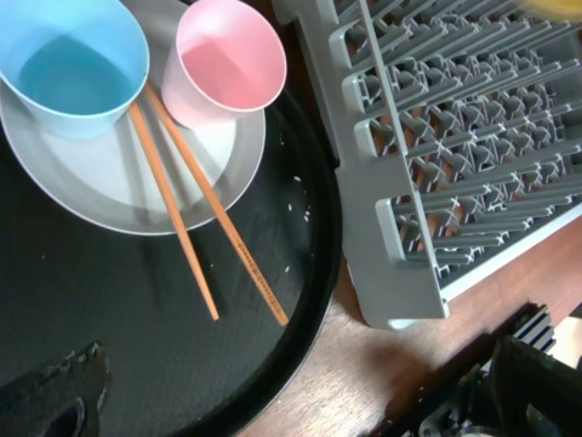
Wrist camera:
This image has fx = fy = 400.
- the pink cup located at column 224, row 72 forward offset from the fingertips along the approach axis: 26 centimetres
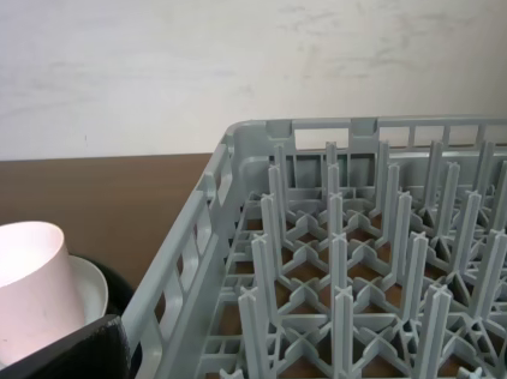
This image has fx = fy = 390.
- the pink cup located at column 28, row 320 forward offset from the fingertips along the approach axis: 12 centimetres
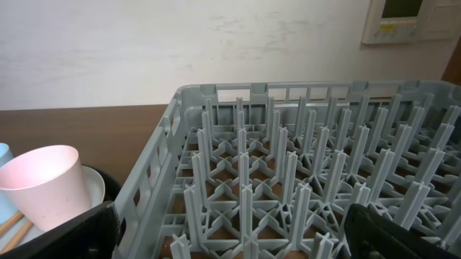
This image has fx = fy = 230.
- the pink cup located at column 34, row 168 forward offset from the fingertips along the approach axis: 16 centimetres
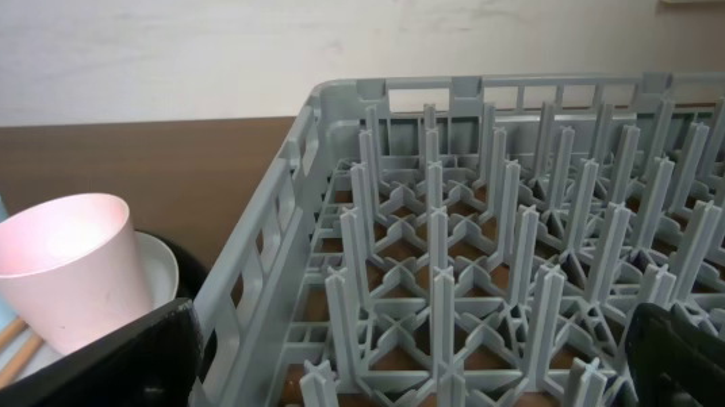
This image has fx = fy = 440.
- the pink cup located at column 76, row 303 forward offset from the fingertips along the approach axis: 12 centimetres
